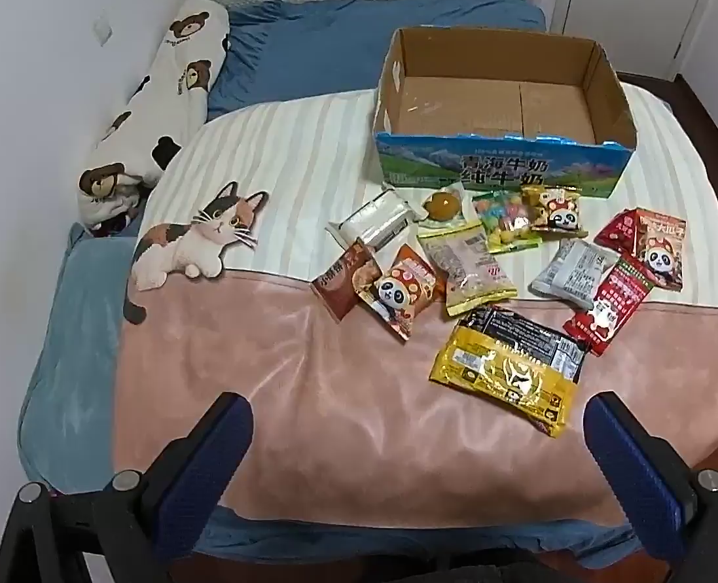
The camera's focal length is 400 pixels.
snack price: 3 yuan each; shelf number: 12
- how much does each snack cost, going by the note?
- 3 yuan
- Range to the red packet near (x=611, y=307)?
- 39.4 centimeters
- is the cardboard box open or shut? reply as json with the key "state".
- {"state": "open"}
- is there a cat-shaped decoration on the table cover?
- yes, there's a flat calico cat lying near the left side.
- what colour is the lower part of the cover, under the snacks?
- dusty pink
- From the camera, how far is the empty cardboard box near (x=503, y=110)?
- 51.8 centimeters
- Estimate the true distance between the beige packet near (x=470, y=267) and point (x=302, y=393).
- 24.2 centimeters
